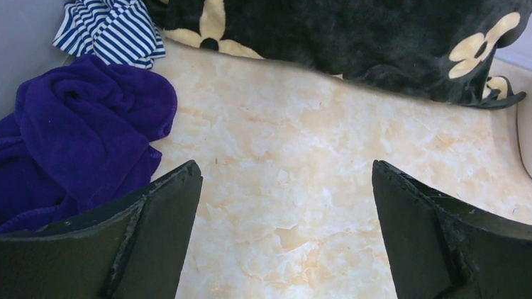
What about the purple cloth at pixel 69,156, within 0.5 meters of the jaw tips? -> yes
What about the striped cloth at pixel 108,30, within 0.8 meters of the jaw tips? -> yes
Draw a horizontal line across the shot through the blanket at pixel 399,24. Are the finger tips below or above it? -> below
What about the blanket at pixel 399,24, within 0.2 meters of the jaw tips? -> no
